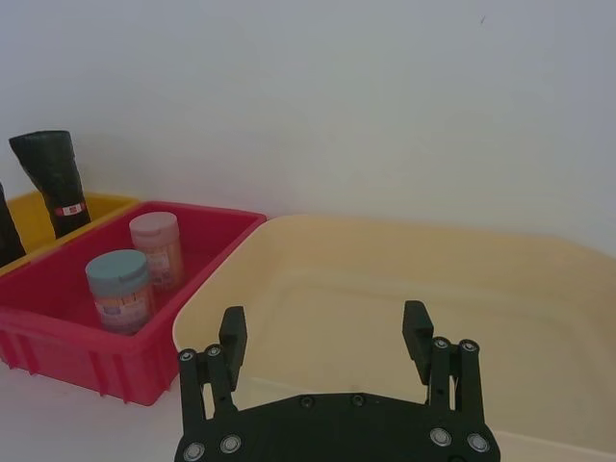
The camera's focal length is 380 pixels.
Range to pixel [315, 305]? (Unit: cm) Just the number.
41.0

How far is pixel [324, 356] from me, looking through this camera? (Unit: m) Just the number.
0.347

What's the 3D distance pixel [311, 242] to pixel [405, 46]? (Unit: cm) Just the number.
22.4

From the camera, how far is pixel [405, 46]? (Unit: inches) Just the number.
13.6

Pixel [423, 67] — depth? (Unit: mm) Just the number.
347

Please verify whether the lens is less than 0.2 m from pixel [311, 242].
No

